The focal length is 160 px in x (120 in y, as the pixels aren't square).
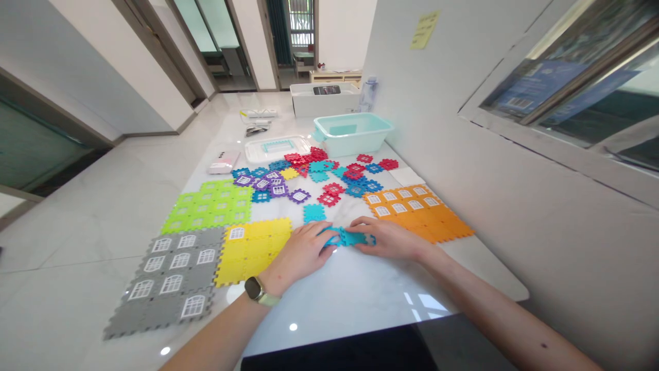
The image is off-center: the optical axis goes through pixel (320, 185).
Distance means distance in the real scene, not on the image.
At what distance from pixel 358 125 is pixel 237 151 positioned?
1.583ft

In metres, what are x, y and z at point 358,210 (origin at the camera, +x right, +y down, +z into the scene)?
(0.097, 0.086, 0.405)

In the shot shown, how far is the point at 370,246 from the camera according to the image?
30.2cm

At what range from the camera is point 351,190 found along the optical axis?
44.6 centimetres

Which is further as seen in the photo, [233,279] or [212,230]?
[212,230]

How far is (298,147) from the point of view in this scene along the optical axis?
0.613 m

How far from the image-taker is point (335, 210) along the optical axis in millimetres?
406

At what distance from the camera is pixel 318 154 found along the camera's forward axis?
560 mm

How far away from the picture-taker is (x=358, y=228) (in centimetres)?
32.1

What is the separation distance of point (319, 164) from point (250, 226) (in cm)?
30.9

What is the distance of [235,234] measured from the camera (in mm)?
357

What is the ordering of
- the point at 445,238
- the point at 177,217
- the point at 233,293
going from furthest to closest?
the point at 177,217
the point at 445,238
the point at 233,293

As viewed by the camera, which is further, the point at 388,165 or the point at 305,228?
the point at 388,165

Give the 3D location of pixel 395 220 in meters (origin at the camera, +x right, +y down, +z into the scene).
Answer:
(0.180, 0.113, 0.383)

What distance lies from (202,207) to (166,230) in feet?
0.299

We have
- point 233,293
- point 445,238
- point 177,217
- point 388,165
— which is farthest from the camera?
point 388,165

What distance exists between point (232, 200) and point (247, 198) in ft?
0.134

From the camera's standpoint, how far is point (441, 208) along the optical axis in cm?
41.1

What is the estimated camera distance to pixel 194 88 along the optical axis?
8.258 feet

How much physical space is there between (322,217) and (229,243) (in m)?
0.215

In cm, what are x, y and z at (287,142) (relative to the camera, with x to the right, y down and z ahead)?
(-13.2, -21.7, 62.9)

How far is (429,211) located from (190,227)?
0.587 m

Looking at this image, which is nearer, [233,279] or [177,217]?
[233,279]
